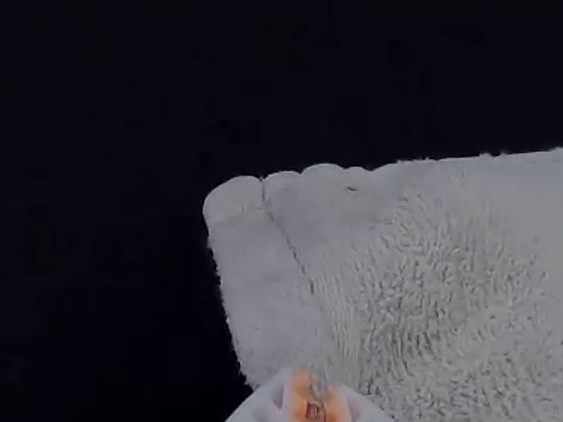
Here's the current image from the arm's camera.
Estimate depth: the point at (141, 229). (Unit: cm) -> 22.1 centimetres
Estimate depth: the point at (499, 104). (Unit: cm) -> 24.8 centimetres
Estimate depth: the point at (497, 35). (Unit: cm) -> 26.2 centimetres
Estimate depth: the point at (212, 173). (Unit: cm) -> 23.0 centimetres
